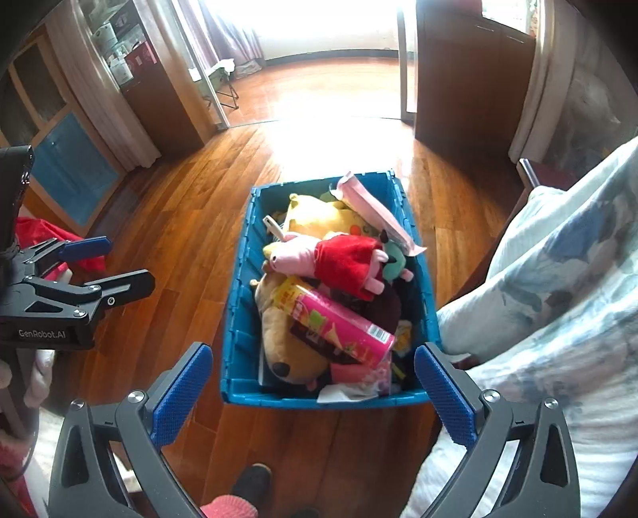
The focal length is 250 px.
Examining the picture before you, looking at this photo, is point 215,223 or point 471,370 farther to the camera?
point 215,223

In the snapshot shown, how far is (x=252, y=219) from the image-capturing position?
0.627m

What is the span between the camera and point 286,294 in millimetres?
410

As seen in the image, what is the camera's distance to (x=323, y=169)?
1.114 meters

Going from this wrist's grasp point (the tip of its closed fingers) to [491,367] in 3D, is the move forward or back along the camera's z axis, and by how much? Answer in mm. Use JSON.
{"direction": "forward", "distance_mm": 86}

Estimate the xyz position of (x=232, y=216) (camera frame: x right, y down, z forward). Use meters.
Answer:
(-0.377, -0.254, 1.070)

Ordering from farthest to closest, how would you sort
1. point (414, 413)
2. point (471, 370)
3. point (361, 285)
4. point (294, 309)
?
point (414, 413) > point (294, 309) > point (361, 285) > point (471, 370)

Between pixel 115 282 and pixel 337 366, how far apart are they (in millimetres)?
395

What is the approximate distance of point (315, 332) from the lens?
403 millimetres

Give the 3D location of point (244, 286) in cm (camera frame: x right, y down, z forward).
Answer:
(-15.8, 3.3, 54.0)

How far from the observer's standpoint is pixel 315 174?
1.106 metres

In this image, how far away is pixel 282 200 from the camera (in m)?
0.710

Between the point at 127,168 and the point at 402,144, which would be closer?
the point at 402,144

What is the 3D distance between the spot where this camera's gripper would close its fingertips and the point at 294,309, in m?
0.280

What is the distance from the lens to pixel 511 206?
0.833 metres

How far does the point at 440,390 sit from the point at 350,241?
1.072ft

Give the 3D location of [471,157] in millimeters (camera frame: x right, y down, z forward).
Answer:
(847, -612, 1014)

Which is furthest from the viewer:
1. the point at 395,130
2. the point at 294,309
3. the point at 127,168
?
the point at 127,168

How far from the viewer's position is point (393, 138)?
1166 millimetres

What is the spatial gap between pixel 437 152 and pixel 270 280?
112.7 centimetres

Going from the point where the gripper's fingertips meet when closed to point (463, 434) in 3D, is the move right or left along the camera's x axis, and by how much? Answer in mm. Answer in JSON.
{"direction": "right", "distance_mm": 49}

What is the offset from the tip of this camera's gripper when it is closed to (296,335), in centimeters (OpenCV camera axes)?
(-3.3, 7.9, 30.4)

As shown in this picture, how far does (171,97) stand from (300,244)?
1660mm

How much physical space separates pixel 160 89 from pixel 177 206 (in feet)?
3.044

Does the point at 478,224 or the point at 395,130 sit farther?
the point at 395,130

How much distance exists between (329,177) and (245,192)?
634 millimetres

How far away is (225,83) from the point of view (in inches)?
73.10
